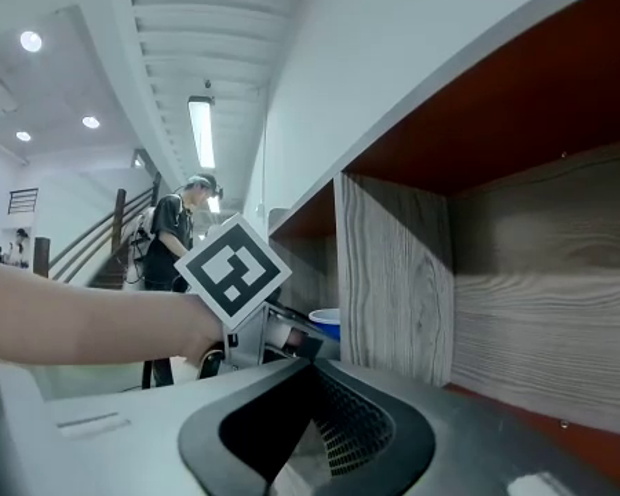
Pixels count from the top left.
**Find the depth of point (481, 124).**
Point (481, 124) sits about 8.6cm away.

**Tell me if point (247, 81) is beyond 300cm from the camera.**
No.

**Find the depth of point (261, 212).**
Estimated at 146.9cm.

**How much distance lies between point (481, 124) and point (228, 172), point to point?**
It's about 358.7cm.

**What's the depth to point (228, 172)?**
317.6cm or so.

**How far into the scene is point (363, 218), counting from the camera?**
Its depth is about 15.3cm.

